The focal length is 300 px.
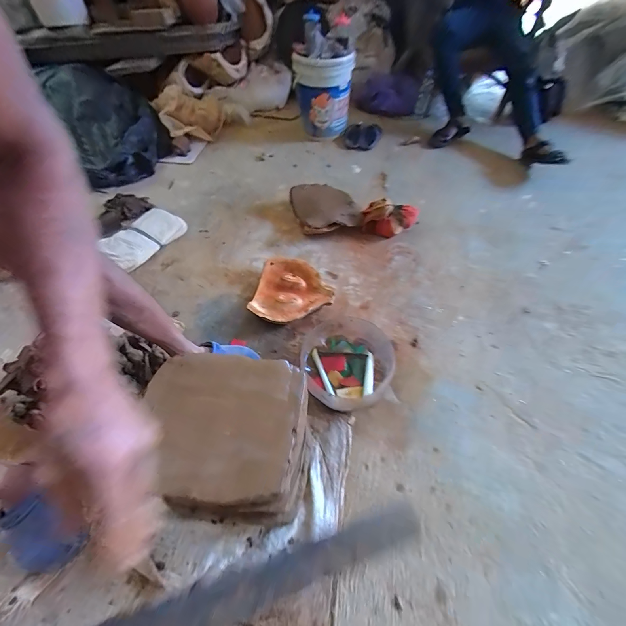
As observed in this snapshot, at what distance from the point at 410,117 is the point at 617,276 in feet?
4.29

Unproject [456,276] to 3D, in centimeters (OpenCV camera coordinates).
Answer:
(49.1, -12.6, 101.0)

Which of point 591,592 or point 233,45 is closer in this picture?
point 591,592

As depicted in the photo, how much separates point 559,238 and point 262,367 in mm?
1223

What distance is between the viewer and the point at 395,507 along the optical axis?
1.005 feet

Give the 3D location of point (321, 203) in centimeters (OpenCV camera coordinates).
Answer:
(3.3, -45.3, 121.9)

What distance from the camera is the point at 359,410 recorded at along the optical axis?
77.7cm

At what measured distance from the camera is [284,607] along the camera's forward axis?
568mm

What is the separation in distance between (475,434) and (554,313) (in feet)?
1.65

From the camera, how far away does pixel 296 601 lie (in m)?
0.57

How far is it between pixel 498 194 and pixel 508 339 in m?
0.74

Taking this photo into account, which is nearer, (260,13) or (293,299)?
(293,299)

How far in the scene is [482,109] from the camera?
1941mm

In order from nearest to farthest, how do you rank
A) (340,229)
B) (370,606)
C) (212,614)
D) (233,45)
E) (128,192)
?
(212,614)
(370,606)
(340,229)
(128,192)
(233,45)

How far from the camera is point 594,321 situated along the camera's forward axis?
907 mm

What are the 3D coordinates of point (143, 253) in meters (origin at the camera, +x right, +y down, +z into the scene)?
(-0.645, -0.225, 1.127)

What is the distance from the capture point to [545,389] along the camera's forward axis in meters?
0.79

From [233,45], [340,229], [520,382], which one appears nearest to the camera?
[520,382]

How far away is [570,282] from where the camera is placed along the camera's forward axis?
992 mm

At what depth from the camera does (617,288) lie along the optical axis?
0.96 m

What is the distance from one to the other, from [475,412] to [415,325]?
0.960 ft

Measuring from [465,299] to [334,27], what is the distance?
149.9 centimetres

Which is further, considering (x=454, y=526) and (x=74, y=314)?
(x=454, y=526)
